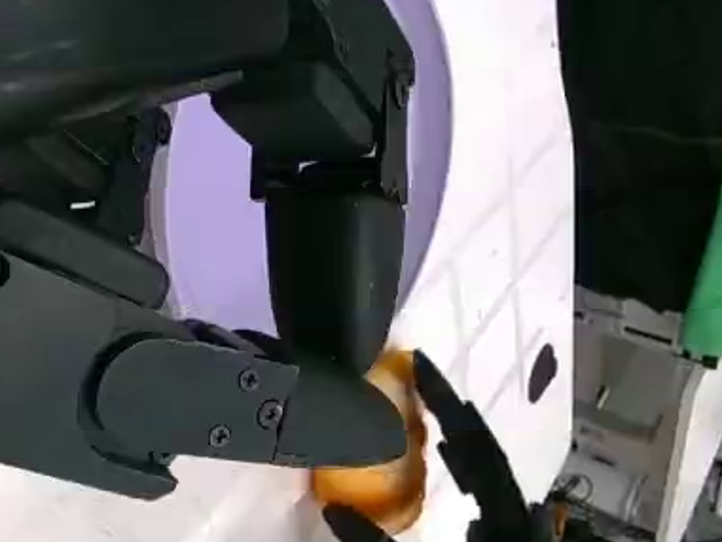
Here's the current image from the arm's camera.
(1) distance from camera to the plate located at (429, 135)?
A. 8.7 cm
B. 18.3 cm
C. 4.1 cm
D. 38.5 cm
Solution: D
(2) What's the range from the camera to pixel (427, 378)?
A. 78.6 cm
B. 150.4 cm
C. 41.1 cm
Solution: C
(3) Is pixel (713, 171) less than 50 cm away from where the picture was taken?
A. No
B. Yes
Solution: A
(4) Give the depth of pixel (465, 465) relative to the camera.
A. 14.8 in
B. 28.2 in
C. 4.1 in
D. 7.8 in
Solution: A
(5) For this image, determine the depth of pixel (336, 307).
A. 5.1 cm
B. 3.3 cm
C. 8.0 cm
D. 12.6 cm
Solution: D
